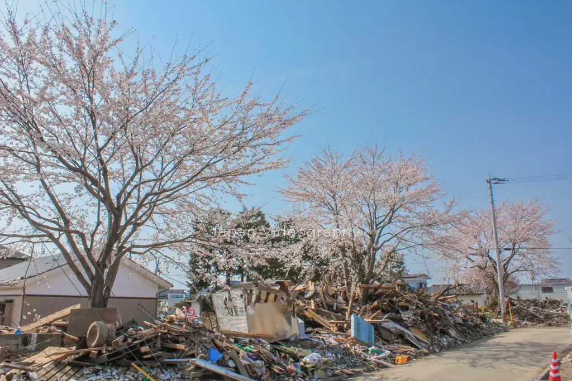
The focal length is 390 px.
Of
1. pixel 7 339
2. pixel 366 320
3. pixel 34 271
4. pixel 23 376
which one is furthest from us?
pixel 34 271

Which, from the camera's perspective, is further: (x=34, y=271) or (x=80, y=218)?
(x=34, y=271)

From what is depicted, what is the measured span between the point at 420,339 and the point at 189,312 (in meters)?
9.18

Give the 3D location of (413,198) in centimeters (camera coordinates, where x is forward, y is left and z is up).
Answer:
(1852, -600, -39)

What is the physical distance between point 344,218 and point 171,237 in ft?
31.7

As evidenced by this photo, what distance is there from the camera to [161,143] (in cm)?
891

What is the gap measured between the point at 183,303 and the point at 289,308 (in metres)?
20.1

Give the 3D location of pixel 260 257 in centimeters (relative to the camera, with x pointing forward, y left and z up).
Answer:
(1019, 67, -173)

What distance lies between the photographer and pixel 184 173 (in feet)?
32.6

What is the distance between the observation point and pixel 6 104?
7.89 meters

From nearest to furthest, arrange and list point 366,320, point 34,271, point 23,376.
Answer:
1. point 23,376
2. point 366,320
3. point 34,271

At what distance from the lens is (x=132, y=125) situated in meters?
8.33

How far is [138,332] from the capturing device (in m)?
9.33

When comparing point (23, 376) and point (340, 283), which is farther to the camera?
point (340, 283)

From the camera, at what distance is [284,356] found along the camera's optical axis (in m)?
10.8

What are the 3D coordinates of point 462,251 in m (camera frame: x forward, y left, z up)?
(26.30, -11.80, -4.06)

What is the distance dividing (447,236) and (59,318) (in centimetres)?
1612

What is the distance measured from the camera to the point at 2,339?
8.98m

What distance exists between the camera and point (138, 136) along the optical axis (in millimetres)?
8531

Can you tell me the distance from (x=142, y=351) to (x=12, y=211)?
4376 mm

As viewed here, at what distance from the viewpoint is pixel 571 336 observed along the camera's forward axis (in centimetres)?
1850

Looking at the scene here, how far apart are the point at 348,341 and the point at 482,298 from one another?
39.0 metres

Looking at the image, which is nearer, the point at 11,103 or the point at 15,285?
the point at 11,103
